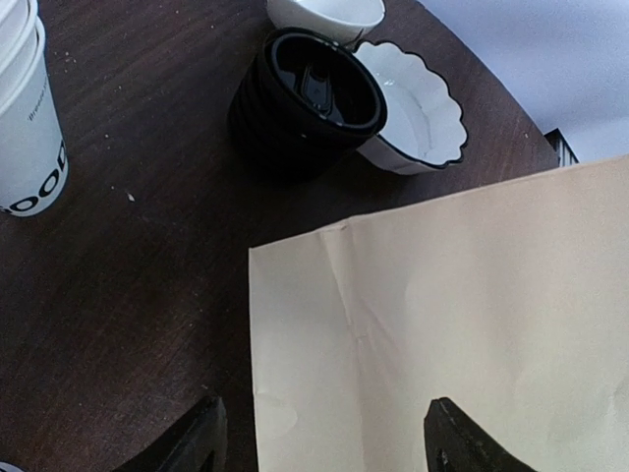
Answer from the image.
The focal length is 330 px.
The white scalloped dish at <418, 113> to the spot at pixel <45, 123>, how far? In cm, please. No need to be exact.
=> 32
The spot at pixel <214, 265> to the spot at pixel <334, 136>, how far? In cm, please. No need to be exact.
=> 11
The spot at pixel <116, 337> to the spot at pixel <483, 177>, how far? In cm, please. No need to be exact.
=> 39
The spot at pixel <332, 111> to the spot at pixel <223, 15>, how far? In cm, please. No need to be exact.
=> 18
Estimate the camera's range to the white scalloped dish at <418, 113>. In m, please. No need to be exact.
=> 0.32
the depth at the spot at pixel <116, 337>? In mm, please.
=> 170
